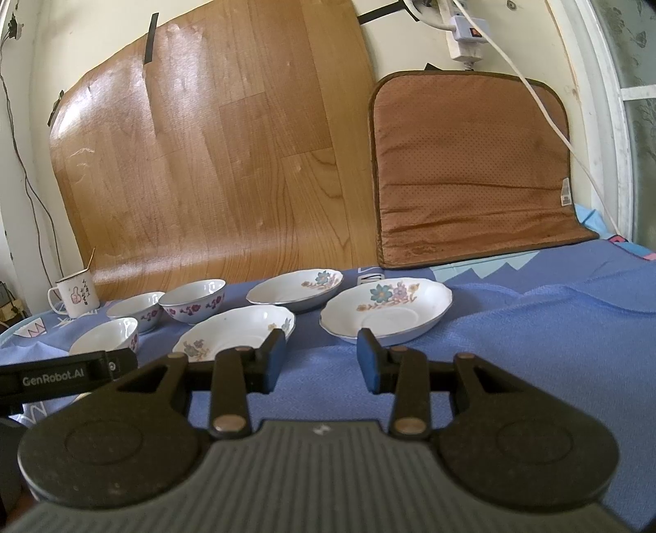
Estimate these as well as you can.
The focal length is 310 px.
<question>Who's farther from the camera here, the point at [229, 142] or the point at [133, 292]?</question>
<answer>point at [133, 292]</answer>
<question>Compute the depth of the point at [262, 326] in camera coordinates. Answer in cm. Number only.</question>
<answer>29.1</answer>
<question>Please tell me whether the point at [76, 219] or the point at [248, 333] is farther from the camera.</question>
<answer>point at [76, 219]</answer>
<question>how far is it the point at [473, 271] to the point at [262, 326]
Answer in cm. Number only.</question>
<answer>24.5</answer>
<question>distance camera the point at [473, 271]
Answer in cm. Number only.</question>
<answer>32.9</answer>
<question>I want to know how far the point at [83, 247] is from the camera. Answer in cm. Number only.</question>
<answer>59.7</answer>
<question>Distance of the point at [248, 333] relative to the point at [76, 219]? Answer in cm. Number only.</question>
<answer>62.4</answer>
